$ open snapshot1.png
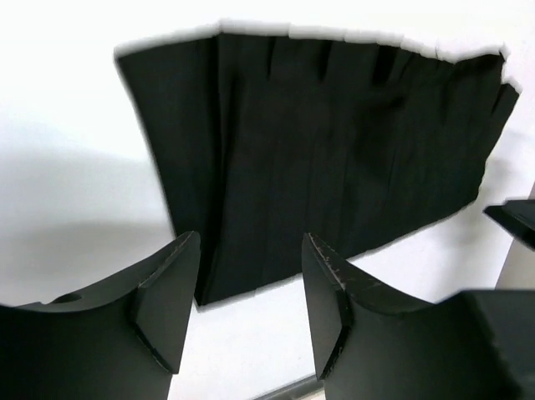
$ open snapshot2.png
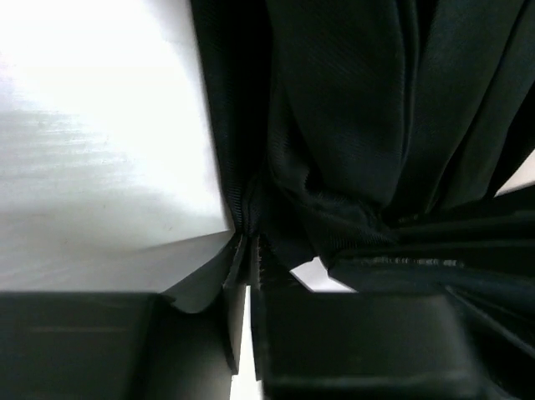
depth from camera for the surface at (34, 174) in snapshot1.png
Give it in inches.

7.2 in

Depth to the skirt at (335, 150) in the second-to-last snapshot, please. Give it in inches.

11.9 in

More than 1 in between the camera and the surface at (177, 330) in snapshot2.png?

yes

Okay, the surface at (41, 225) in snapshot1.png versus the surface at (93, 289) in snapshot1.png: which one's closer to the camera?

the surface at (93, 289) in snapshot1.png

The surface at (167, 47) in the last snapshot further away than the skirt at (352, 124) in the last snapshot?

no

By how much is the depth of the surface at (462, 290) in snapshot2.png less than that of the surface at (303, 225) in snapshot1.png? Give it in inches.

8.0 in

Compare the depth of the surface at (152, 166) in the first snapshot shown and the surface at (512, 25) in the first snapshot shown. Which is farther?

the surface at (512, 25) in the first snapshot shown

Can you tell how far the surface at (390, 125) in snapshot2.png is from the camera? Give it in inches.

4.6 in

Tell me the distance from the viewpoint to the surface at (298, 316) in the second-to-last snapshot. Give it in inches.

14.0 in

